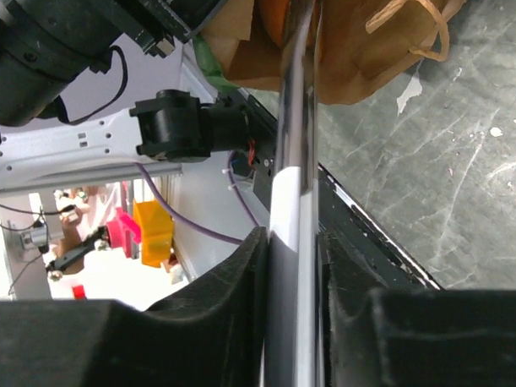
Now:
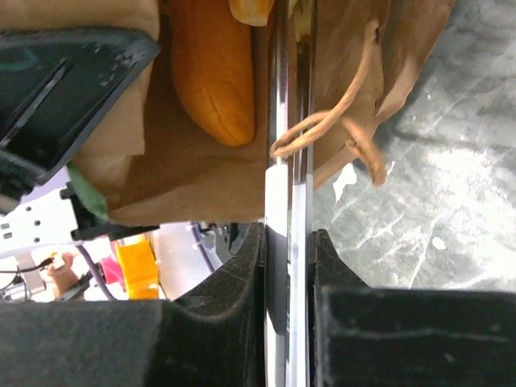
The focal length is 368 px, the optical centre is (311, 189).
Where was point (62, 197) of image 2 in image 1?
[131, 115]
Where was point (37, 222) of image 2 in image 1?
[108, 135]
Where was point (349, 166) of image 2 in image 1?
[415, 79]
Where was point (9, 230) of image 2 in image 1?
[85, 139]
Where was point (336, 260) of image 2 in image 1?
on the gripper
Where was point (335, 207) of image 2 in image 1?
[396, 120]
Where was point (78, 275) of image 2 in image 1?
[82, 235]
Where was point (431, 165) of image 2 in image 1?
[497, 65]
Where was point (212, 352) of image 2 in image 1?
on the gripper
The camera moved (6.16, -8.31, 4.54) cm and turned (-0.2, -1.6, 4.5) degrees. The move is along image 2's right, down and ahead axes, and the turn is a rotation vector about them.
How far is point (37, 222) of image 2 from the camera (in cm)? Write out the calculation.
Same point in image 1: (108, 135)
Lens distortion: small
Corrected for the turn = (108, 135) rotated by (0.2, 1.6, -4.5) degrees = (118, 150)
Disparity in x = 118 - 37 = 81 px
Pixels from centre = 118 - 311 = -193 px
Depth = (focal length · move right - pixels from centre · move ahead) / disparity = (368 · 6.16 - (-193) · 4.54) / 81 = (2266.88 - (-876.22)) / 81 = 3143.1 / 81 = 38.8 cm
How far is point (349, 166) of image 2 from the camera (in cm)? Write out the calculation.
Same point in image 1: (415, 79)
Lens distortion: small
Corrected for the turn = (415, 79) rotated by (0.2, 1.6, -4.5) degrees = (417, 68)
Disparity in y = 68 - 166 = -98 px
Pixels from centre = 68 - 189 = -121 px
Depth = (focal length · move down - pixels from centre · move ahead) / disparity = (368 · (-8.31) - (-121) · 4.54) / (-98) = (-3058.08 - (-549.34)) / (-98) = -2508.74 / (-98) = 25.6 cm
